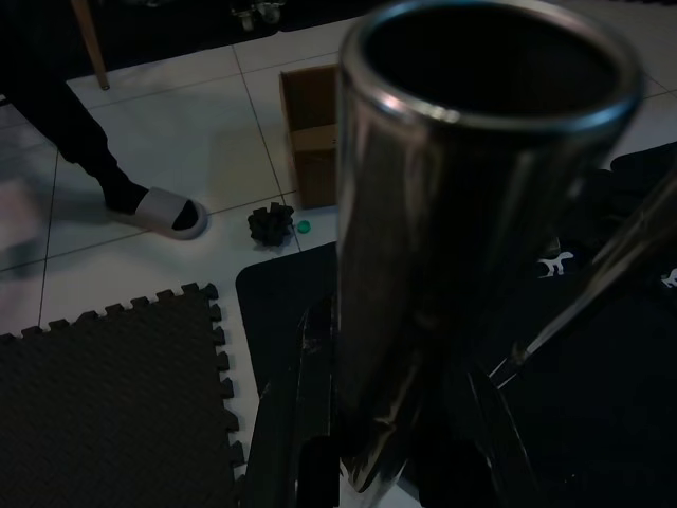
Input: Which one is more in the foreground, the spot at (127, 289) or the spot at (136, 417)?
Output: spot at (136, 417)
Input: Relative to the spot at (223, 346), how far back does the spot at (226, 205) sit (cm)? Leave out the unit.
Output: 19.1
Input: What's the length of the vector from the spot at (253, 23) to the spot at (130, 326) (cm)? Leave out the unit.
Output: 107.7
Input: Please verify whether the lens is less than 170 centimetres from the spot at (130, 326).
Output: yes
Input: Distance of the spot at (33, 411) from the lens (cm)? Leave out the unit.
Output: 68.3
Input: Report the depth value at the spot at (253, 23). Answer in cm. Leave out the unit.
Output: 137.3
